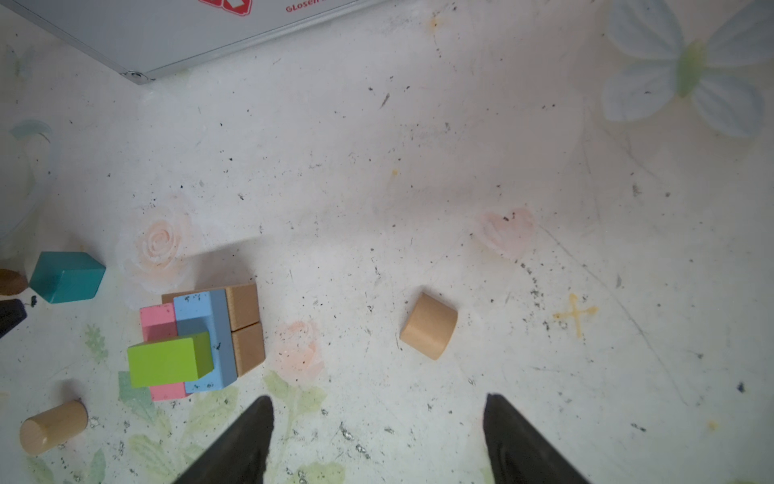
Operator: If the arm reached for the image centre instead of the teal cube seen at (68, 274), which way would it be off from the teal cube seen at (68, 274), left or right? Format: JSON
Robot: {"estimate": "right"}
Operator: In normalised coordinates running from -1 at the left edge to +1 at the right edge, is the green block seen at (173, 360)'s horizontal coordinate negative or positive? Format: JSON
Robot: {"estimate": "negative"}
